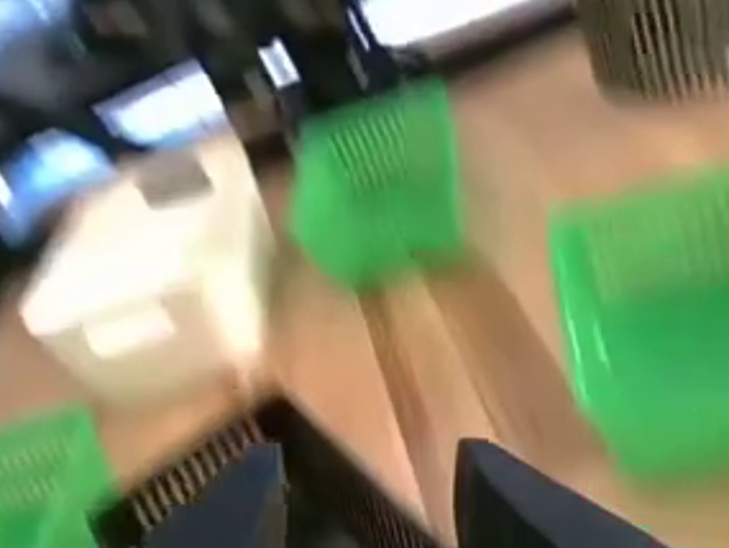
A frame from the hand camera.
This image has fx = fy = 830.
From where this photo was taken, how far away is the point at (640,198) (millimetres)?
Around 419 millimetres.

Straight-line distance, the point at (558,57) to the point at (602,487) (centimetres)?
approx 45.4 centimetres

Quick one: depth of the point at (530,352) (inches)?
17.6 inches.

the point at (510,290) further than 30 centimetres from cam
yep

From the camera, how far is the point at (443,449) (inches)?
16.1 inches or so.

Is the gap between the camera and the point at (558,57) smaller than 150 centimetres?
yep

